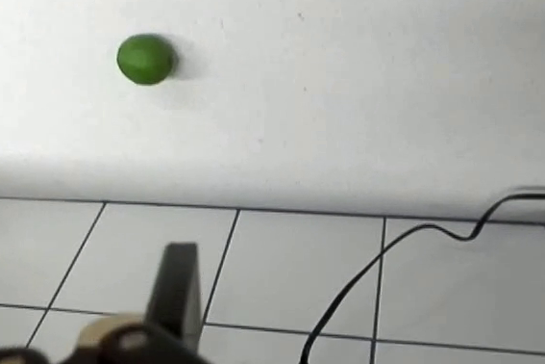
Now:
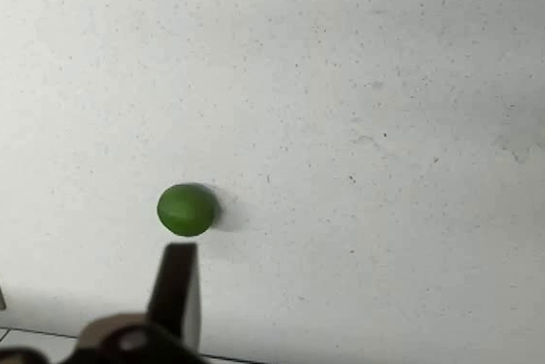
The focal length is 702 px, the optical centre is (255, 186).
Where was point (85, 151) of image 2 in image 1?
[40, 9]
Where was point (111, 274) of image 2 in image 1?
[78, 132]
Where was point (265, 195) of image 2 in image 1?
[220, 40]
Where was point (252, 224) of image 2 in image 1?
[209, 70]
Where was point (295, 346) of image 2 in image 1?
[258, 186]
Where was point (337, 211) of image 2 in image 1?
[289, 50]
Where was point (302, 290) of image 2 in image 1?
[260, 131]
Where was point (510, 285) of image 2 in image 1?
[451, 108]
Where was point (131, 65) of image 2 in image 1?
out of view
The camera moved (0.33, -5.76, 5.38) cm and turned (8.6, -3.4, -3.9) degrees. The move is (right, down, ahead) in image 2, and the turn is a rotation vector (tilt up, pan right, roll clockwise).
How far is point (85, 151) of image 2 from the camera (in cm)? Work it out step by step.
Same point in image 1: (40, 9)
Lens distortion: small
With the camera's turn undone = (40, 9) rotated by (-8.6, 3.4, 3.9) degrees = (98, 107)
Shift in y = 107 - 151 = -44 px
Pixels from centre = 107 - 186 = -79 px
Depth = (focal length * move down - pixels from centre * move ahead) / shift = (702 * (-5.76) - (-79) * 5.38) / (-44) = (-4043.52 - (-425.02)) / (-44) = -3618.5 / (-44) = 82.2 cm
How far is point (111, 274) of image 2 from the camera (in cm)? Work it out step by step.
Same point in image 1: (78, 132)
Lens distortion: small
With the camera's turn undone = (78, 132) rotated by (-8.6, 3.4, 3.9) degrees = (122, 227)
Shift in y = 227 - 274 = -47 px
Pixels from centre = 227 - 186 = 41 px
Depth = (focal length * move down - pixels from centre * move ahead) / shift = (702 * (-5.76) - 41 * 5.38) / (-47) = (-4043.52 - 220.58) / (-47) = -4264.1 / (-47) = 90.7 cm
